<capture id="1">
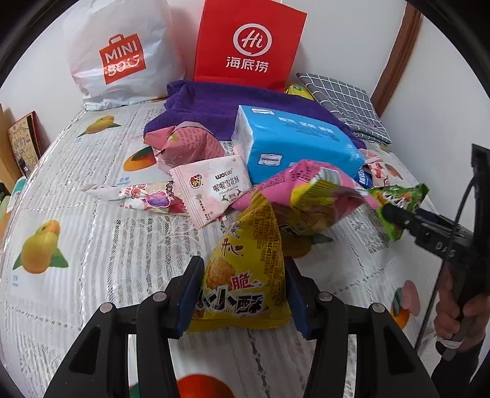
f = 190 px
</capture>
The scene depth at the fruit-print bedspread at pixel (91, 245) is 12.2cm.
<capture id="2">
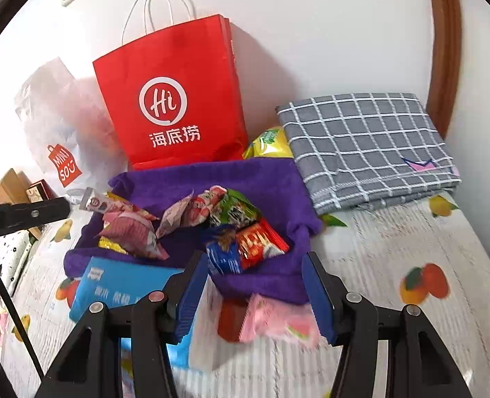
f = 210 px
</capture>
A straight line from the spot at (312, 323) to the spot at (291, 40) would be 43.0cm long.
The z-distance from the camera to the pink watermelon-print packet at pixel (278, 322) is 15.9cm.
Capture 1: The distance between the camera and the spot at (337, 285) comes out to 14.1cm.
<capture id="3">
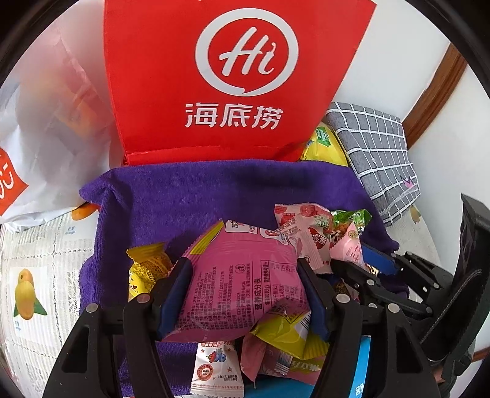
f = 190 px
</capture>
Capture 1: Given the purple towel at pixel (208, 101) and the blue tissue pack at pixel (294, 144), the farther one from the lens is the purple towel.
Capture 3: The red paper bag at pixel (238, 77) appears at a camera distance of 12.7cm.
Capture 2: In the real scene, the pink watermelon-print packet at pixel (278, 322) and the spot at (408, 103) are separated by 48.0cm, point to point.
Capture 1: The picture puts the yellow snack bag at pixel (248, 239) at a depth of 9.1cm.
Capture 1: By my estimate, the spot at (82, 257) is 11.3cm from the camera.
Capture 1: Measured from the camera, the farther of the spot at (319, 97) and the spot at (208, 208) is the spot at (319, 97).
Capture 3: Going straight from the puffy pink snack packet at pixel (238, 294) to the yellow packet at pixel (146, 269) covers 6.5cm.
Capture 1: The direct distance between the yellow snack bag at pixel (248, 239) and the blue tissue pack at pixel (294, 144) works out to 12.3cm.
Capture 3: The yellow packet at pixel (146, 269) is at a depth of 10.7cm.
